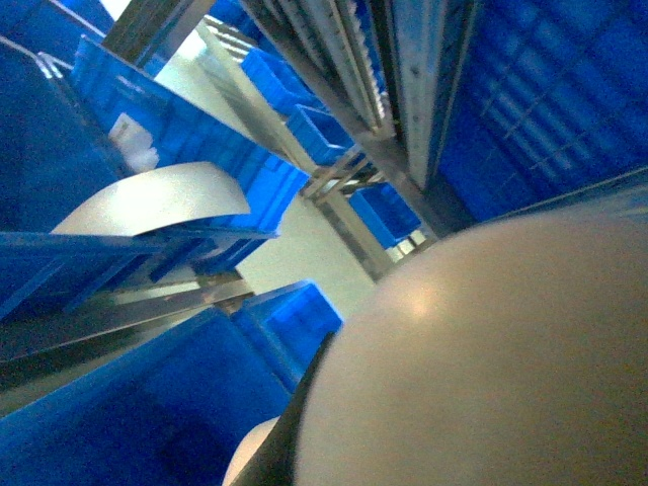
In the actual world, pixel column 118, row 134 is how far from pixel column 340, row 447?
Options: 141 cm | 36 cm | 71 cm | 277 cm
71 cm
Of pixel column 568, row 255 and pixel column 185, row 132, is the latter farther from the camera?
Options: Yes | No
Yes
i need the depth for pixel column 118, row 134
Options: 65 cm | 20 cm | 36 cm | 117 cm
65 cm
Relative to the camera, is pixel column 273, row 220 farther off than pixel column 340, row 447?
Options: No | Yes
Yes
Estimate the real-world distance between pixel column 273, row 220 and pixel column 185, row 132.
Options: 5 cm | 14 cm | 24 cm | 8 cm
24 cm
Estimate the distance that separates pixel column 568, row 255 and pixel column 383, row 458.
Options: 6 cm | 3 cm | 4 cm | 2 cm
4 cm
